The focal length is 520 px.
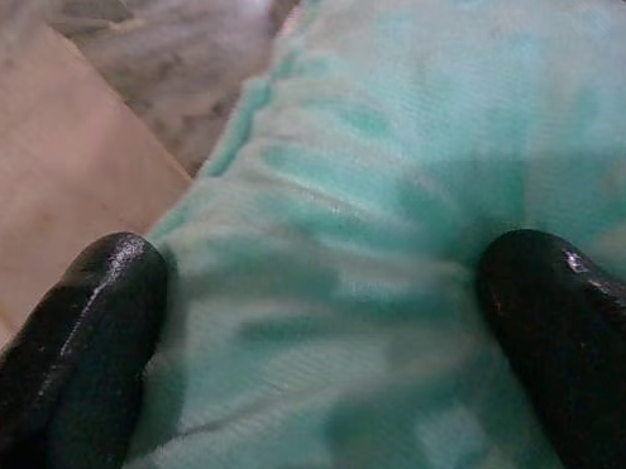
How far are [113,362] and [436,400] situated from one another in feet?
0.16

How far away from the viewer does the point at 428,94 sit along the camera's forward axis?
0.11m

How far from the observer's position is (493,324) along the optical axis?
0.10m

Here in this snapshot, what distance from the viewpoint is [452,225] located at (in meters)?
0.10

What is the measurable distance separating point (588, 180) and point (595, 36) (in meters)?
0.04

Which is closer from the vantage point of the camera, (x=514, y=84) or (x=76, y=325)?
(x=76, y=325)

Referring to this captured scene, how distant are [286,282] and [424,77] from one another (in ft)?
0.18

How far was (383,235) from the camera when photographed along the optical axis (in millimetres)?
95

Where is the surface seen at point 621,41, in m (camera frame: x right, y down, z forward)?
(0.071, -0.044, 0.118)

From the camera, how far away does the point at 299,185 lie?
0.10 m

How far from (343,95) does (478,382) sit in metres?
0.06

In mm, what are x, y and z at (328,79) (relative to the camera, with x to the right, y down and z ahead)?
(3, -35, 115)

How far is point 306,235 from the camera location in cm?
9.3

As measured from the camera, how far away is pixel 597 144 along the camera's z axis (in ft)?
0.34

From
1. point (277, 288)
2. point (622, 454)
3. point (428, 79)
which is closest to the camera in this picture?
point (622, 454)

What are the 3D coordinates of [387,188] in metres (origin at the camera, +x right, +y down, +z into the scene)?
(0.014, -0.009, 0.099)

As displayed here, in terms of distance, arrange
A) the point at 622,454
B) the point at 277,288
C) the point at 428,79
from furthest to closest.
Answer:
the point at 428,79, the point at 277,288, the point at 622,454

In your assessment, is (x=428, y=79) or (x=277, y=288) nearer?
(x=277, y=288)

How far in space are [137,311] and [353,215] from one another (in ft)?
0.14

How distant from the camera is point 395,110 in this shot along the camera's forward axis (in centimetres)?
10.6

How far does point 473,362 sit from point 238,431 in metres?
0.04

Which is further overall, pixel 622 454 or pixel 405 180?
pixel 405 180

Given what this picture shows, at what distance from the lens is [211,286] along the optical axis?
0.300 ft
